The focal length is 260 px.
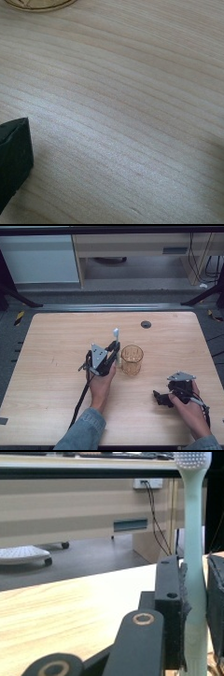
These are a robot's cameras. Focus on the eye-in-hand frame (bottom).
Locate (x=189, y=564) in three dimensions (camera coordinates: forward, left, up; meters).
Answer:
(0.092, -0.028, 0.000)

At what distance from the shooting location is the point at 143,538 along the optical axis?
6.628 ft

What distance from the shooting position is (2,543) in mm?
1431

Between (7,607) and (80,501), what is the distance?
1.16 metres

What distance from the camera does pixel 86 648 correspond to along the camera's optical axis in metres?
0.27

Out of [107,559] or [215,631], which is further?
[107,559]

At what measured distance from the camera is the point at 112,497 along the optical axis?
1.49 metres

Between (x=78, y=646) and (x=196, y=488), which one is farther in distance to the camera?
(x=78, y=646)

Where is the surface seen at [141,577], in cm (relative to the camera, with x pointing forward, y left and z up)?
(41.8, -4.7, -2.1)

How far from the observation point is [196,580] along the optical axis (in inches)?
3.62

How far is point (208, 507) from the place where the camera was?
1.38m

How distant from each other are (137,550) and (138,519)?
637 mm

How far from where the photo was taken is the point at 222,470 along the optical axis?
1244mm

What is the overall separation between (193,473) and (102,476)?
1082mm

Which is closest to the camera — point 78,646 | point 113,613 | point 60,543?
point 78,646

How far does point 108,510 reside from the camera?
1509 millimetres

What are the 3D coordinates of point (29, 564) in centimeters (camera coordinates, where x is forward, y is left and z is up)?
(208.2, 58.1, 0.0)

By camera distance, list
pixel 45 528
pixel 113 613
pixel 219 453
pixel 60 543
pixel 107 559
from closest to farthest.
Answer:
pixel 113 613, pixel 219 453, pixel 45 528, pixel 107 559, pixel 60 543

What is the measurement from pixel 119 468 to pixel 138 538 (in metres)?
1.03

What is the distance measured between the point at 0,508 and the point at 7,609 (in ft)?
3.71

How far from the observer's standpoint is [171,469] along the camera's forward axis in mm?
1191

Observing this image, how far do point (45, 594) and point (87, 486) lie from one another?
3.744 feet
